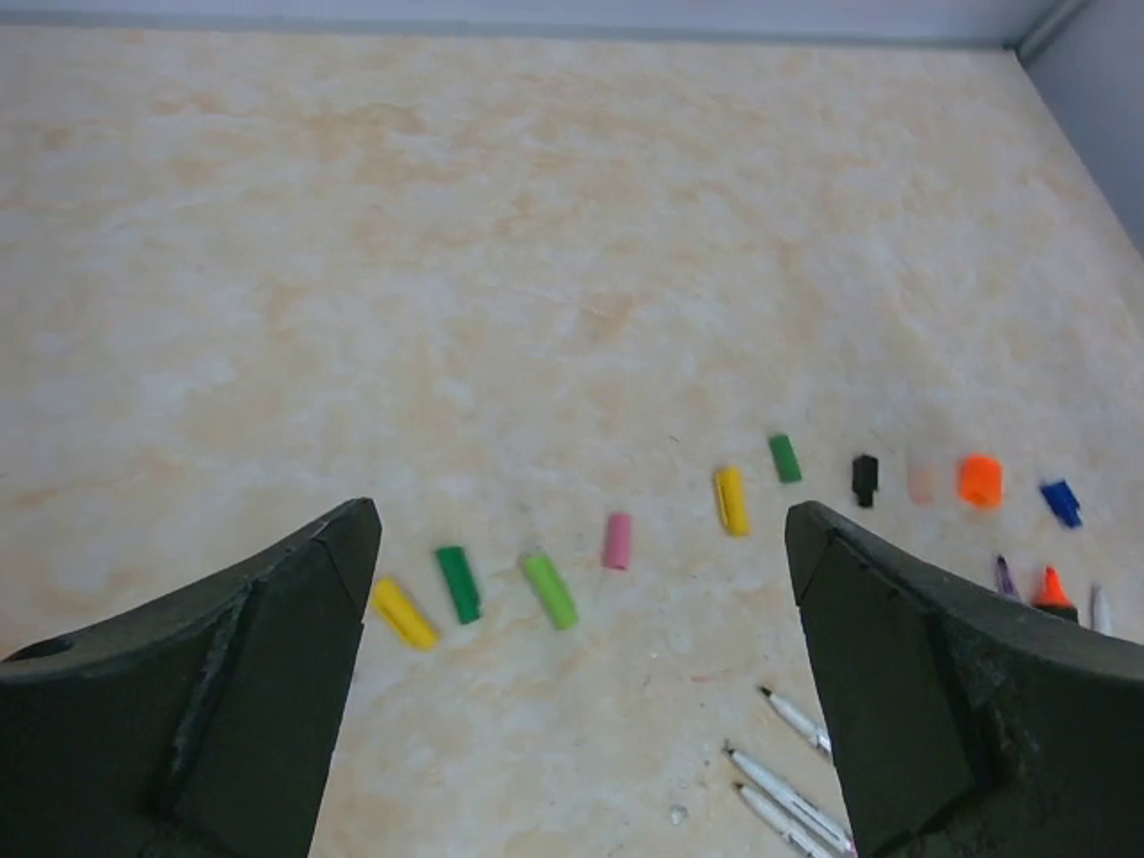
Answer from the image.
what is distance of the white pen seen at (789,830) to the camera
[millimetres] 357 millimetres
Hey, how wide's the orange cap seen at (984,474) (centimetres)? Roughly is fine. 3 centimetres
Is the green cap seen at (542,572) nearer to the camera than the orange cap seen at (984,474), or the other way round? the green cap
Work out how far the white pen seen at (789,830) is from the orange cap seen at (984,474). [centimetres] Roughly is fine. 27 centimetres
